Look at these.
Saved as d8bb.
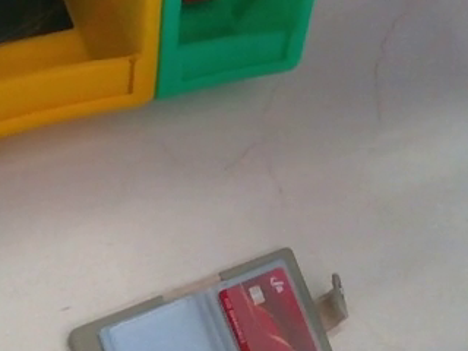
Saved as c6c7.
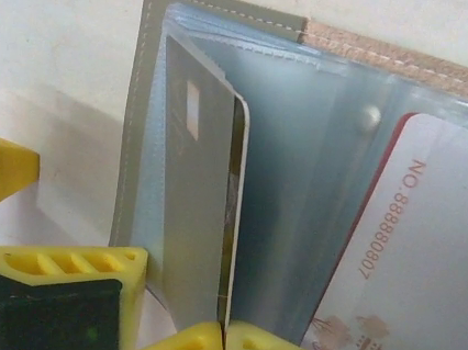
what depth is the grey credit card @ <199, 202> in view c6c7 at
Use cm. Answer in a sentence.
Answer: Its depth is about 11.1 centimeters.
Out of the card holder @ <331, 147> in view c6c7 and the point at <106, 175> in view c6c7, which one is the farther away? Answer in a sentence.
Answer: The point at <106, 175> in view c6c7 is deeper.
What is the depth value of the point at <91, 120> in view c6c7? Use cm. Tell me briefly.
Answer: Roughly 17.2 centimeters from the viewpoint.
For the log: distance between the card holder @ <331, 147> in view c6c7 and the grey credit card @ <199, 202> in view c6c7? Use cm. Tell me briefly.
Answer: Just about 3.6 centimeters.
